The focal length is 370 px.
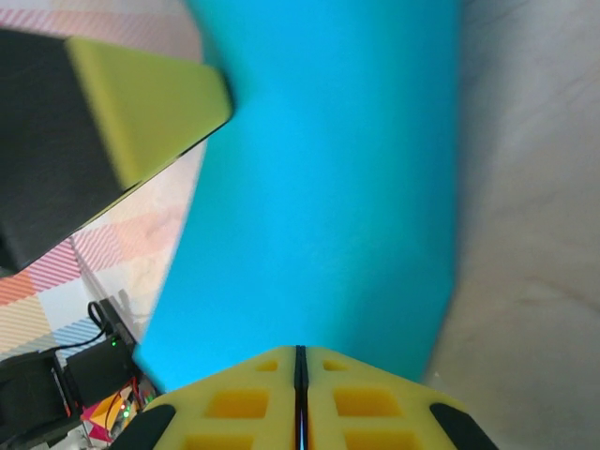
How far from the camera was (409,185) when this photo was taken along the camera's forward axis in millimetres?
72

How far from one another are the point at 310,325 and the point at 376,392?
0.048m

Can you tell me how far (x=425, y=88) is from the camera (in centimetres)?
6.3

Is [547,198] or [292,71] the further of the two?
[292,71]

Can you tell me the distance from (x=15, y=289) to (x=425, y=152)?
29.66 inches

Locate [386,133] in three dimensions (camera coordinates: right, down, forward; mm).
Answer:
(18, -18, 72)

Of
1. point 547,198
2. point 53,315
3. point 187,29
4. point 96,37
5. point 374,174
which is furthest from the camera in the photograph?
point 53,315

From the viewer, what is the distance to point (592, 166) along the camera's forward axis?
0.049m

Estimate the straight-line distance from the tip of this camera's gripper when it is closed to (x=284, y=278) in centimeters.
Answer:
3.3

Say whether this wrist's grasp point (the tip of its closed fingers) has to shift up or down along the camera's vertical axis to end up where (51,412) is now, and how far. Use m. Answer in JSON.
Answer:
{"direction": "down", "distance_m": 0.146}

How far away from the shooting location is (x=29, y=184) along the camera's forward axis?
0.085m

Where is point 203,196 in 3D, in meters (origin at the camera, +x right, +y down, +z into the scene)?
(-0.037, -0.012, 0.148)

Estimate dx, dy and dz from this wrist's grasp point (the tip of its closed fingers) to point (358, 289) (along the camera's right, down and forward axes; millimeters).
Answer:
(14, -19, 0)

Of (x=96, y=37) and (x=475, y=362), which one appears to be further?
(x=96, y=37)

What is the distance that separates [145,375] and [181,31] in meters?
0.390

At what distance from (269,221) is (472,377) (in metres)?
0.069

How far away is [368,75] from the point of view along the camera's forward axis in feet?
0.233

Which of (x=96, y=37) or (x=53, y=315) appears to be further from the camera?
(x=53, y=315)

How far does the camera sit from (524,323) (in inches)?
2.50

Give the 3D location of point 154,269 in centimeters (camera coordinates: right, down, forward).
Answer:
(-9.6, 2.9, 25.0)

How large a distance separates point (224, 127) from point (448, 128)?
0.077 m

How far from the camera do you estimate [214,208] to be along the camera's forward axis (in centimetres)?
14.4

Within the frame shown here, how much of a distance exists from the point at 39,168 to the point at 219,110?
48 mm

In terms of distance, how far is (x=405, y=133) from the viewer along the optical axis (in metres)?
0.069

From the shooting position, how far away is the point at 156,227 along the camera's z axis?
0.706 feet

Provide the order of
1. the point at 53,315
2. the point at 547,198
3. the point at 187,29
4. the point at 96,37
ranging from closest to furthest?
the point at 547,198 < the point at 187,29 < the point at 96,37 < the point at 53,315

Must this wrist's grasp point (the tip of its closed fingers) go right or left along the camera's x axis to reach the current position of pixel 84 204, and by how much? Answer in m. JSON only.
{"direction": "left", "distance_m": 0.053}
